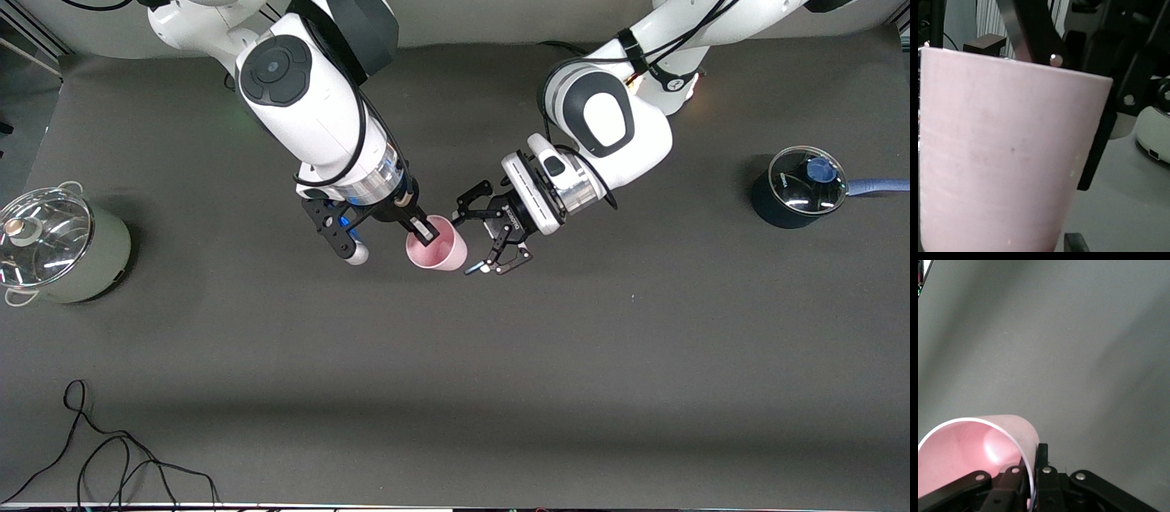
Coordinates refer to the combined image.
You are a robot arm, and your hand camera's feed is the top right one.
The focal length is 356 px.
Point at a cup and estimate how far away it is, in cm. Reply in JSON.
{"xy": [1000, 170], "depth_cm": 11.9}
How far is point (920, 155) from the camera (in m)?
0.138
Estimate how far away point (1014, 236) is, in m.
0.129
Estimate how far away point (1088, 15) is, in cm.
13.8
